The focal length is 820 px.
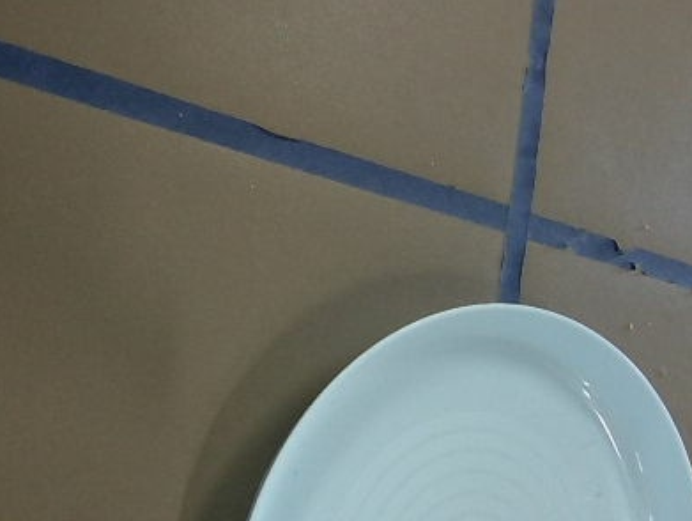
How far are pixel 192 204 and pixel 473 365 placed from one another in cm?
10.8

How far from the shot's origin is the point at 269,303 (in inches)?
9.84

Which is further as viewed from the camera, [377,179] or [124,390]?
[377,179]

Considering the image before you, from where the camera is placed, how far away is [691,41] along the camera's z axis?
352mm

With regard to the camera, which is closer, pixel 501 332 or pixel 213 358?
pixel 213 358

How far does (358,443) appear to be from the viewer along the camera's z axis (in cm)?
25.6

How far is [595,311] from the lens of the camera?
1.030ft

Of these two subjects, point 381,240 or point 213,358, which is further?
point 381,240

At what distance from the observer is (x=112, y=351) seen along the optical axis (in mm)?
226

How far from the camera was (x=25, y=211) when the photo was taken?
0.219 m

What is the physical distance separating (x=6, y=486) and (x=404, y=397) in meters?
0.121

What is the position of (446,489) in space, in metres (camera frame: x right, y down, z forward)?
(0.034, 0.076, 0.272)

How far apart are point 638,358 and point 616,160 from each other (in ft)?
0.256

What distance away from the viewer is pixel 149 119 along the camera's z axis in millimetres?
237

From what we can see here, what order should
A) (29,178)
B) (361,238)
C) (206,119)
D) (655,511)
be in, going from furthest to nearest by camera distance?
(655,511), (361,238), (206,119), (29,178)

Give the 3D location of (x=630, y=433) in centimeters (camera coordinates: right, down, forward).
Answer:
(10.6, 6.4, 30.5)

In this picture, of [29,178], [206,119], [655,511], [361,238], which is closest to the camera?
[29,178]

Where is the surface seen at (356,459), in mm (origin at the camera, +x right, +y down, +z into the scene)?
(3, 62, 256)

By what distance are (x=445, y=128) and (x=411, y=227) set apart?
38mm

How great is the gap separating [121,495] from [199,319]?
0.053 m

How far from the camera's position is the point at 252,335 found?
0.246 m

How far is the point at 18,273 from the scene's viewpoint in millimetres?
216

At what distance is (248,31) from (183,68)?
25 mm
